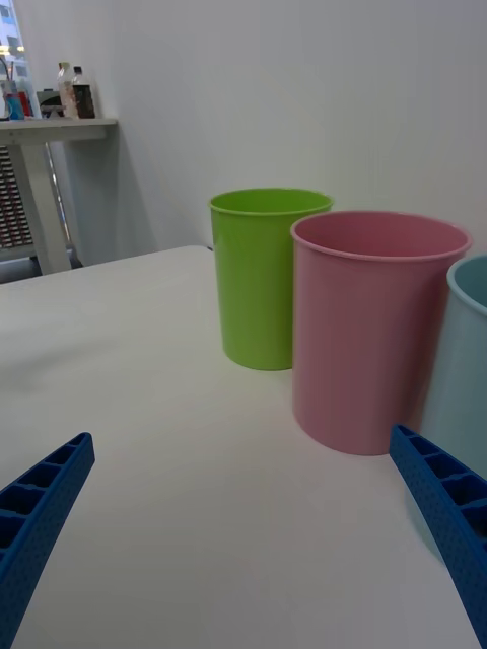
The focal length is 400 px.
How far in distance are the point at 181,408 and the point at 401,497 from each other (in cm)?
26.4

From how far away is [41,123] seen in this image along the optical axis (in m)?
1.343

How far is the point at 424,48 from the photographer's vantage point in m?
0.443

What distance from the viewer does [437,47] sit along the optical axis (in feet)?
1.412

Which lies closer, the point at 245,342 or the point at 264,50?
the point at 245,342

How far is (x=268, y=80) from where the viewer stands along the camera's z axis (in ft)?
2.253

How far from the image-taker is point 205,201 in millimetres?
1017

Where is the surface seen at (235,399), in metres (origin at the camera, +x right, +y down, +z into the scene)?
(-0.004, 0.091, 0.508)

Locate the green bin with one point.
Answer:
[266,276]

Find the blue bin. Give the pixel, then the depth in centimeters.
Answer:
[462,355], 25.5 centimeters

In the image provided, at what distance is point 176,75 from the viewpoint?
969mm

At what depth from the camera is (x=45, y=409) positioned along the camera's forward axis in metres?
0.503

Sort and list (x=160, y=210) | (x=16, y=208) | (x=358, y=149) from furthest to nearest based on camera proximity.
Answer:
(x=16, y=208) > (x=160, y=210) > (x=358, y=149)

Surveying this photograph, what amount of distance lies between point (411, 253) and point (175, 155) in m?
0.863

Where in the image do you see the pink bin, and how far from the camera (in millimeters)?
[370, 330], 343 millimeters

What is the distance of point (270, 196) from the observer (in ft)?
1.937

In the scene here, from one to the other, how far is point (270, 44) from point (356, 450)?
653mm

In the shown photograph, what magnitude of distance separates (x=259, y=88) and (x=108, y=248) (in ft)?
5.325

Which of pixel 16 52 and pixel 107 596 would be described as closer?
pixel 107 596

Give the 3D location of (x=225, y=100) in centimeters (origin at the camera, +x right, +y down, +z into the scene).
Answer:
(-2.8, -46.8, 81.5)
